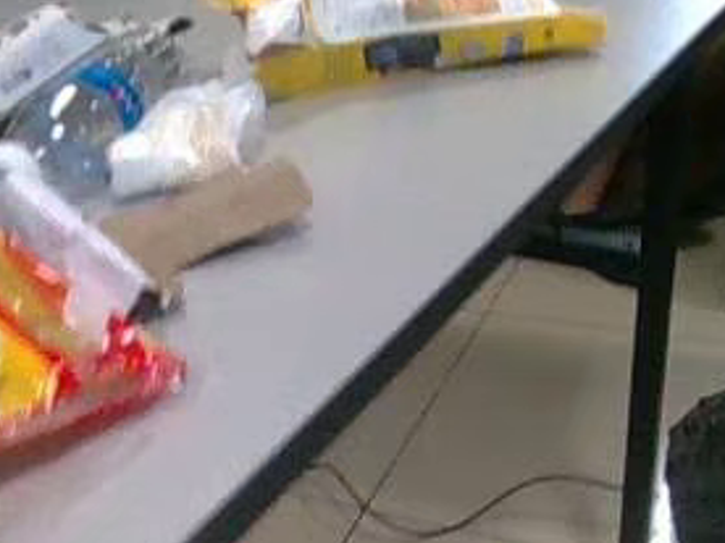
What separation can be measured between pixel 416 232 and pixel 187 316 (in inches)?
3.92

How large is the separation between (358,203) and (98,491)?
0.652ft

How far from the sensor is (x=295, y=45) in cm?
56.3

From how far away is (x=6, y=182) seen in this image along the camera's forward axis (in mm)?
403

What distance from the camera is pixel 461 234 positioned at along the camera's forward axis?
16.29 inches

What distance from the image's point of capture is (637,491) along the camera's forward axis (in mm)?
990

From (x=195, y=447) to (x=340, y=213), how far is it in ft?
0.54

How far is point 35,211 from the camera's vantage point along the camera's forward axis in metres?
0.39

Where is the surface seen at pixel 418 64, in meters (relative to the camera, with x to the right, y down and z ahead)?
(0.029, -0.112, 0.598)

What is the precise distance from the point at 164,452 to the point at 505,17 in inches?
14.56

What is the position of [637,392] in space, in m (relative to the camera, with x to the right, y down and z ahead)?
(0.234, 0.105, 0.947)

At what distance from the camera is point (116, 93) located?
0.49 meters

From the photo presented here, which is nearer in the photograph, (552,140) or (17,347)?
(17,347)

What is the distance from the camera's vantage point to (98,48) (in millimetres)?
523

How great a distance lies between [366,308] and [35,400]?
0.13 meters

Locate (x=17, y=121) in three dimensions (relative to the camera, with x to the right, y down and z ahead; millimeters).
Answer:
(-170, -74, 518)

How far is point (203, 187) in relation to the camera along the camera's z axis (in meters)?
0.43

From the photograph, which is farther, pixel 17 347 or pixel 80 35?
pixel 80 35

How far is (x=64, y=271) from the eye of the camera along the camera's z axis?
14.33 inches

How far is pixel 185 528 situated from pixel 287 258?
15.6 cm
